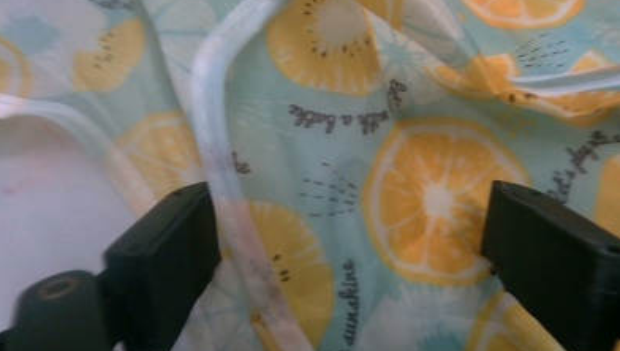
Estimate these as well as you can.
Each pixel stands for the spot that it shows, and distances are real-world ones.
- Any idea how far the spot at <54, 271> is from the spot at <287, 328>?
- About 72 mm.
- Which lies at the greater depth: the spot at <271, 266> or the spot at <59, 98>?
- The spot at <59, 98>, by depth.
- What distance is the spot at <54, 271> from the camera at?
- 103 mm or so.
